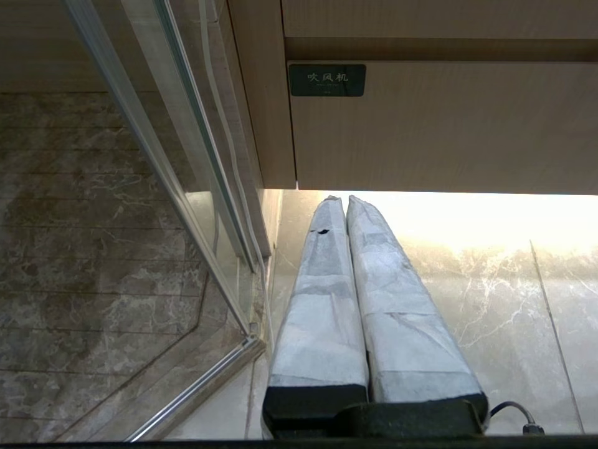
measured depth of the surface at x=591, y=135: 58.5 centimetres
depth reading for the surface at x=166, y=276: 79.9 centimetres
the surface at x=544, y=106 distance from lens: 54.2 centimetres
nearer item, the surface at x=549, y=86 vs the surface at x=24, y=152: The surface at x=549, y=86
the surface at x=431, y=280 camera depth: 84.2 centimetres
